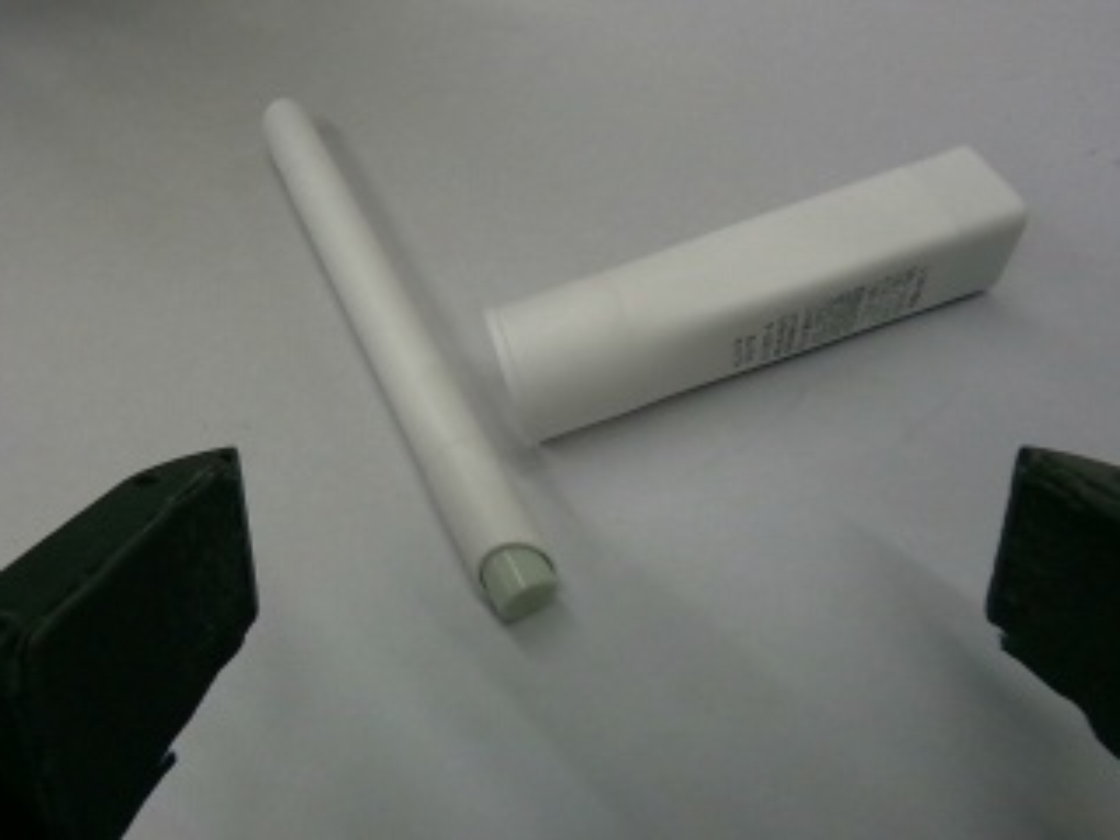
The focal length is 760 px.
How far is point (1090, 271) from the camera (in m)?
0.134
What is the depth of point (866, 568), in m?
0.115
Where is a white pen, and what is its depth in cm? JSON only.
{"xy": [505, 558], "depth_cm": 11.5}
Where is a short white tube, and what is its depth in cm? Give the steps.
Pixel: (897, 243)
Edge pixels: (507, 377), (1020, 202)
Size in the image = √((1020 - 507)² + (377 - 202)²) = 542 px
Real size ≈ 8.7 cm
Depth = focal length · real size / size in the image = 760 · 8.7 / 542 = 12.2 cm
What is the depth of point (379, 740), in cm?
11.5
